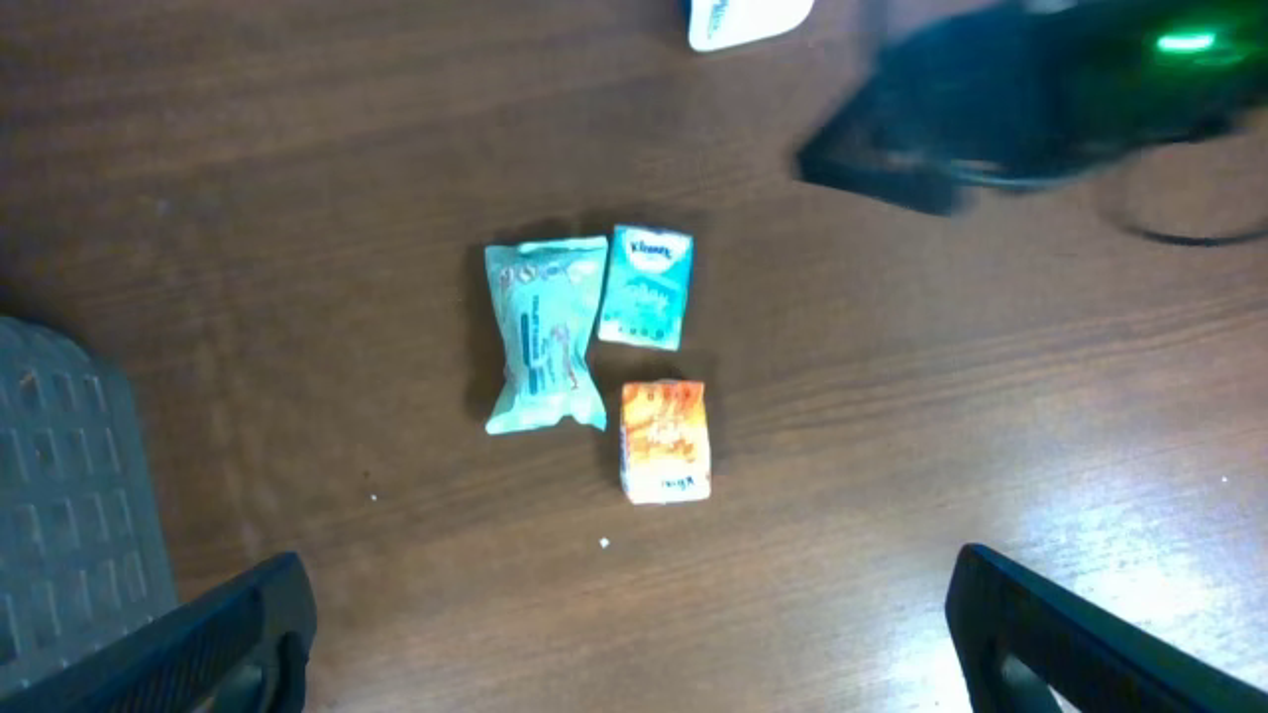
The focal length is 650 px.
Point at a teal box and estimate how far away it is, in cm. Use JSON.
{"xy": [648, 288], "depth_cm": 40.9}
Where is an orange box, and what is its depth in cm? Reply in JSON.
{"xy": [664, 440], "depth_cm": 40.3}
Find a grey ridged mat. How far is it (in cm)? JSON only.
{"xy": [58, 476], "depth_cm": 31.4}
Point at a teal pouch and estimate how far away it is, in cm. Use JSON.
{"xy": [543, 331], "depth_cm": 38.9}
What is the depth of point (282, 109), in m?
0.43
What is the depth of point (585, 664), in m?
0.42
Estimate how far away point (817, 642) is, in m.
0.43
